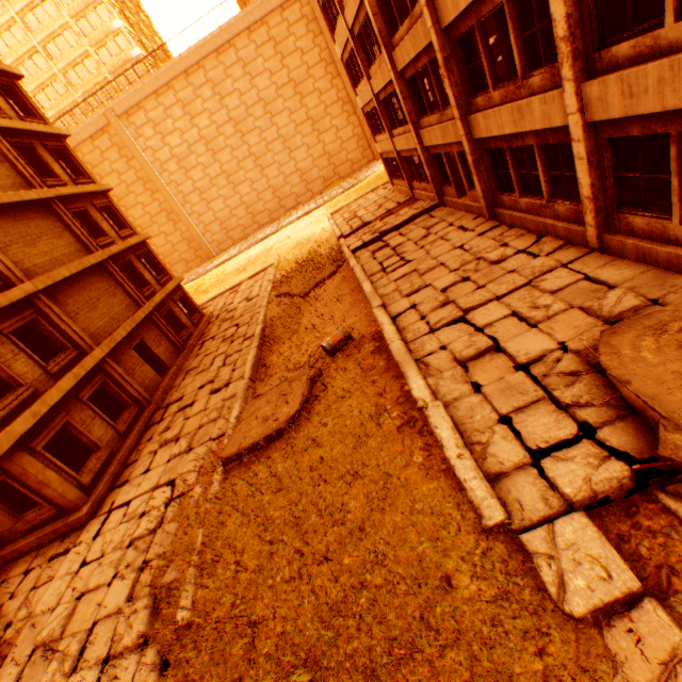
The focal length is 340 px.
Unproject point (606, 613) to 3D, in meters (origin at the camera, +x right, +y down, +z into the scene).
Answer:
(2.65, 2.71, 3.40)

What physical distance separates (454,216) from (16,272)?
54.4 feet

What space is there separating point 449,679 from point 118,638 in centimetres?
623

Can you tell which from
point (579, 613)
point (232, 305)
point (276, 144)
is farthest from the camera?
point (276, 144)

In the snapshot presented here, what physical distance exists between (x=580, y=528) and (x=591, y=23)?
7.89m

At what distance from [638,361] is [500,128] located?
302 inches

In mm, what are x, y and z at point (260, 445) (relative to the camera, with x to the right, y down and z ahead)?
(-1935, 2525, 8203)

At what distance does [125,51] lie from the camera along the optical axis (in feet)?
139

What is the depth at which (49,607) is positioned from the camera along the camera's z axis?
7914 millimetres

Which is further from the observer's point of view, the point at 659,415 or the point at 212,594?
the point at 212,594

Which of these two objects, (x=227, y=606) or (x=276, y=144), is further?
(x=276, y=144)

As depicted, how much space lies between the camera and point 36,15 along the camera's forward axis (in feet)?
132

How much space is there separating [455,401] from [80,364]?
13.0 m

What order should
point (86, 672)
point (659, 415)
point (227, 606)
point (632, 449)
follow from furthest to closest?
point (86, 672), point (227, 606), point (632, 449), point (659, 415)

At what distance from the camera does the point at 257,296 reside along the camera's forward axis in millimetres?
22266

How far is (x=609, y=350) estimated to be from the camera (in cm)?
504

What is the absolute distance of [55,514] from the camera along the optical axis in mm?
10367

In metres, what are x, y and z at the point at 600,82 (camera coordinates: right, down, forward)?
(4.51, -4.49, 5.93)

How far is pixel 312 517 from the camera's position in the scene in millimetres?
5621

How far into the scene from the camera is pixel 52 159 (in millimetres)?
16938

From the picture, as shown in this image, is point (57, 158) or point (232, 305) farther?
point (232, 305)

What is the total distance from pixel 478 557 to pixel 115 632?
23.2 feet

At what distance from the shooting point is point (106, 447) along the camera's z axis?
12055 mm
